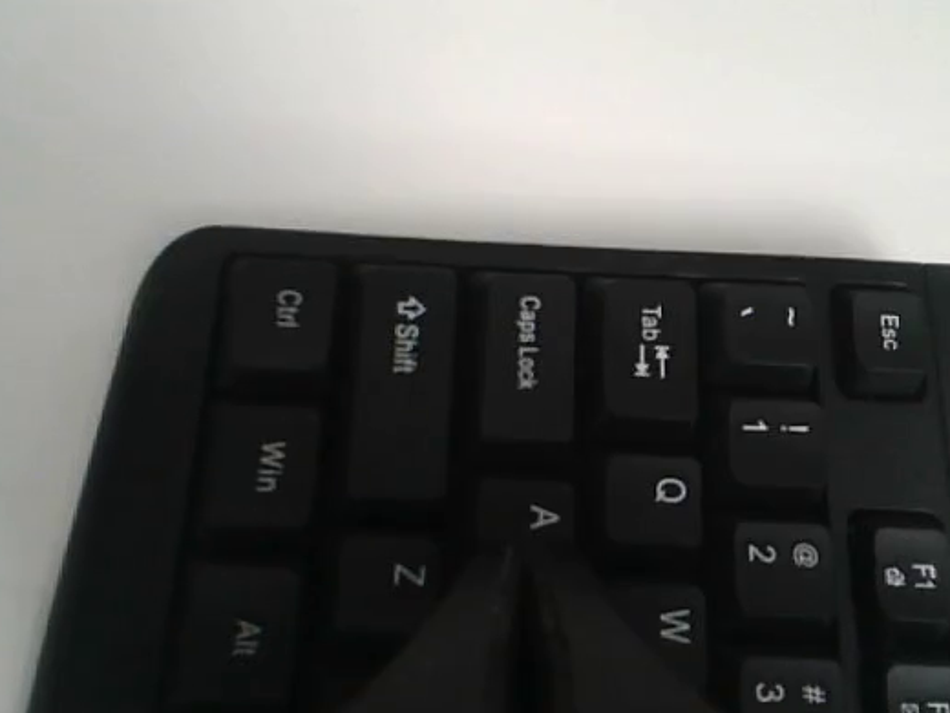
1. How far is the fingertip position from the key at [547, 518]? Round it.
0.02 meters
